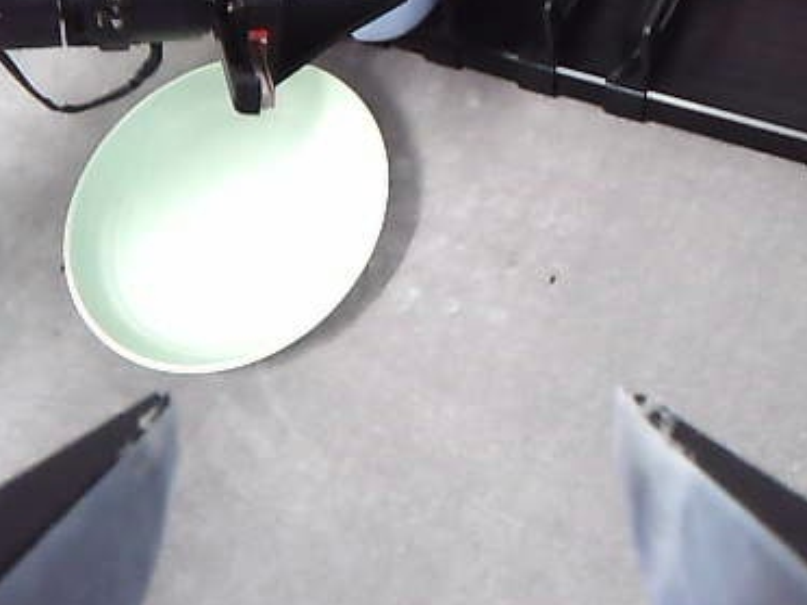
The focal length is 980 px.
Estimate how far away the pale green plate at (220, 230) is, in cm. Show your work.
Physical size ~ 19.1 cm
Edge pixels: (69, 216), (383, 223)
Size in pixels = sqrt((383 - 69)**2 + (223 - 216)**2) = 314 px
Depth = focal length * physical size / size in pixels = 980 * 19.1 / 314 = 59.6 cm
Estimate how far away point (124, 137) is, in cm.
59.8
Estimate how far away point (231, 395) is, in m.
0.534
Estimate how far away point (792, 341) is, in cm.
46.7
